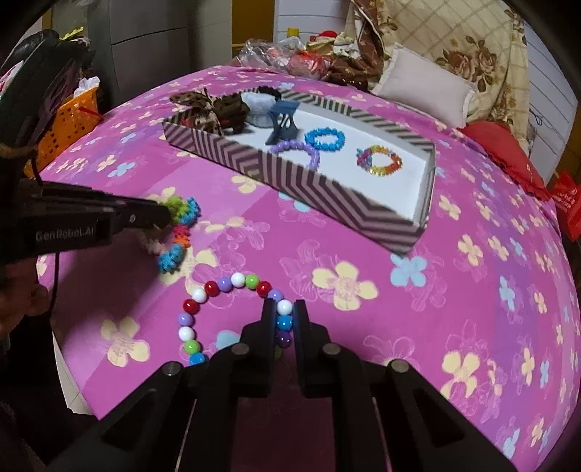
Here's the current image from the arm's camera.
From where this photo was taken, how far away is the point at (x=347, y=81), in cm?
69
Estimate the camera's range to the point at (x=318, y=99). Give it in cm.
31
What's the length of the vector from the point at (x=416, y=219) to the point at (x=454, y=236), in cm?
6
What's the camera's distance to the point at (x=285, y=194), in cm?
20
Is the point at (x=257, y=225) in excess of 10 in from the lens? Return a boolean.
false
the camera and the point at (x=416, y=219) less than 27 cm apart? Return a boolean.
true
